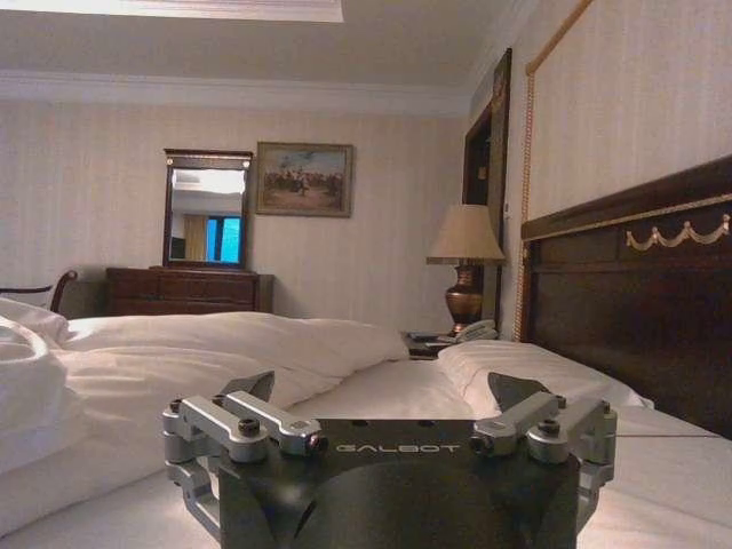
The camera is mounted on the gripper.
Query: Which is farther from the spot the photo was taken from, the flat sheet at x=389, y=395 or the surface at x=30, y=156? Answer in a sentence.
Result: It's the surface at x=30, y=156.
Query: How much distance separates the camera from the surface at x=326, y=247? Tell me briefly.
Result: Estimated at 12.4 feet.
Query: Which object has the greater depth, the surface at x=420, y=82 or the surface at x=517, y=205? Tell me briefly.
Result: Farther: the surface at x=420, y=82
